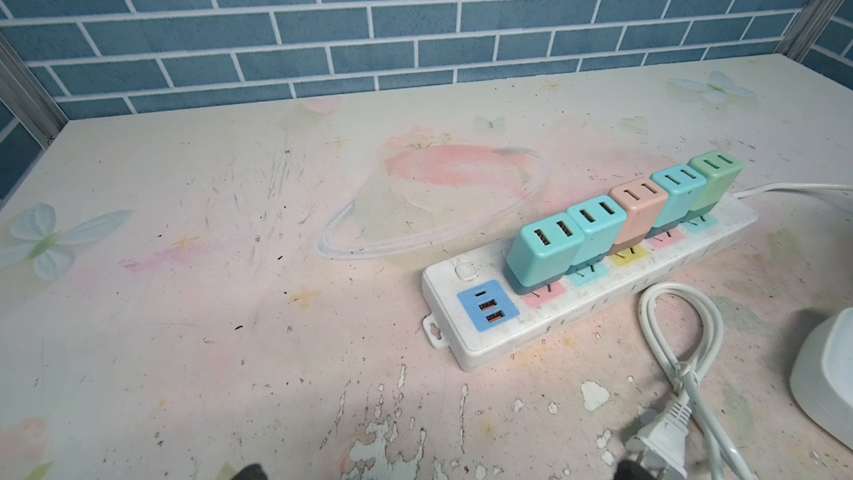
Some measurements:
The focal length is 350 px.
Vertical direction in the photo, the teal plug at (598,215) to the blue socket block at (490,308): down.
For the power strip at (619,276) to get to the blue socket block at (490,308), it must be dragged across the image to the left.
In image coordinates, the gripper lies on the following side of the teal plug: left.
